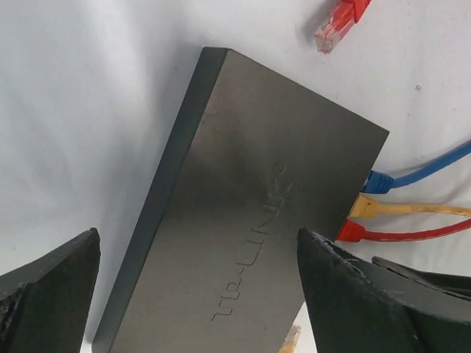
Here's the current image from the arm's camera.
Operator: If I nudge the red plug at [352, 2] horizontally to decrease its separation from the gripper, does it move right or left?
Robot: Left.
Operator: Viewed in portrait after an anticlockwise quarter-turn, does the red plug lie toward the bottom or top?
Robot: Top.
